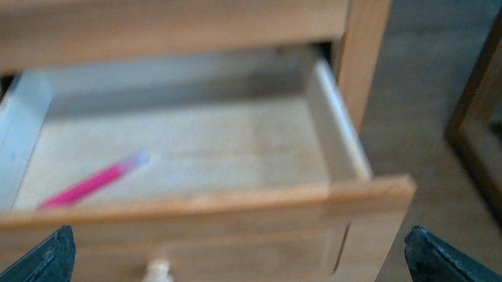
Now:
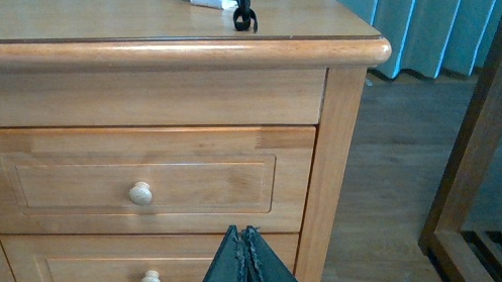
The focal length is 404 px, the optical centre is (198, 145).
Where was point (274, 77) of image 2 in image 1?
out of view
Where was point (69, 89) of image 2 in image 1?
[79, 26]
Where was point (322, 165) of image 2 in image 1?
[348, 78]
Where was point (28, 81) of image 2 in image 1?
[36, 22]
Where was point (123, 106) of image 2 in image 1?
[137, 38]
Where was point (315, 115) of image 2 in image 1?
[340, 28]
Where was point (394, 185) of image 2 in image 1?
[419, 80]
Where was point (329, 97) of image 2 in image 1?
[355, 7]
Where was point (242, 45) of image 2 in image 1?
out of view
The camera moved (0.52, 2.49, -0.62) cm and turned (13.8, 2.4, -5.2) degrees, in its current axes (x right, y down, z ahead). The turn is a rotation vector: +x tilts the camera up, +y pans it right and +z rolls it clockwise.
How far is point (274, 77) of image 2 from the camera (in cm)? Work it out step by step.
Match in image 1: out of view, so can't triangulate
Depth by eye ≈ 38.2 cm
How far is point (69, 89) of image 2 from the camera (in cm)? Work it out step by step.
Match in image 1: (79, 26)
Lens distortion: small
Corrected for the turn = (79, 26) rotated by (-13.8, -2.4, 5.2) degrees = (73, 115)
Disparity in y = 115 - 89 = 26 px
Pixels from centre = 115 - 145 = -30 px
Depth = (focal length · move down - pixels from centre · move ahead) / disparity = (404 · 2.49 - (-30) · (-0.62)) / 26 = (1005.96 - 18.6) / 26 = 987.36 / 26 = 38.0 cm
